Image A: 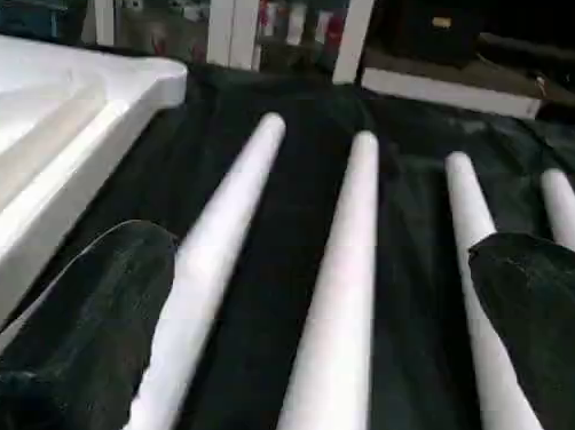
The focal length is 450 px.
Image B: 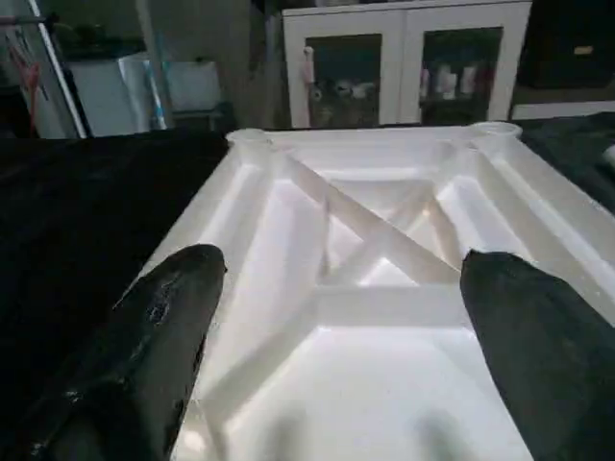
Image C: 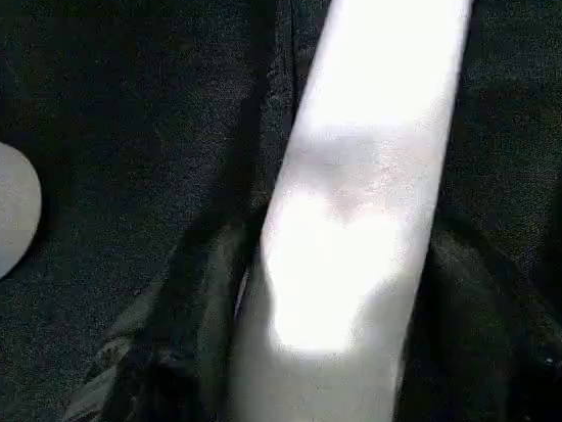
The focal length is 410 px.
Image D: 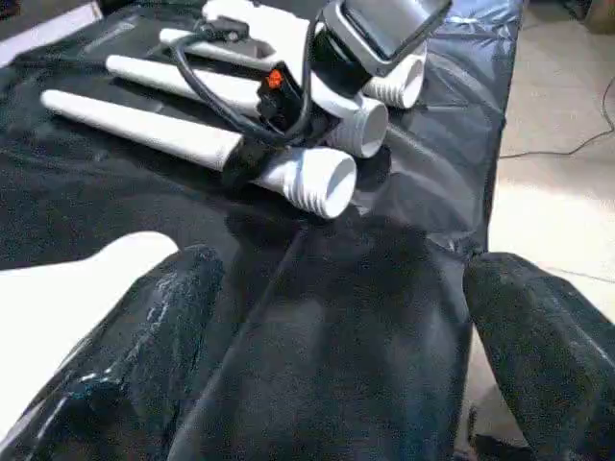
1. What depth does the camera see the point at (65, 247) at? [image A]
259 mm
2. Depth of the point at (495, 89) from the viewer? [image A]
1276 mm
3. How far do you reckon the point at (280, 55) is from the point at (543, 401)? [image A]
1207 mm
